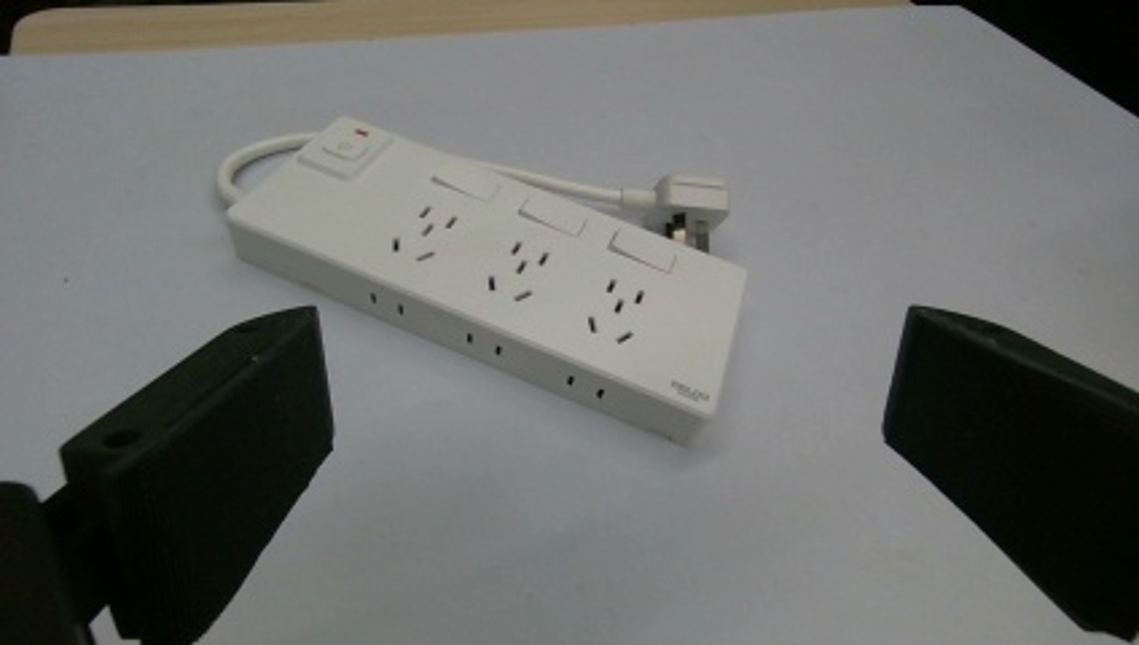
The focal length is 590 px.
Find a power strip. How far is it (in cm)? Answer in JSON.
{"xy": [543, 288], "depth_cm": 24.0}
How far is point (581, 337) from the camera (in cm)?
22.9
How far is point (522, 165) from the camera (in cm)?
32.5
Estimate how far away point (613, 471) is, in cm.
22.1
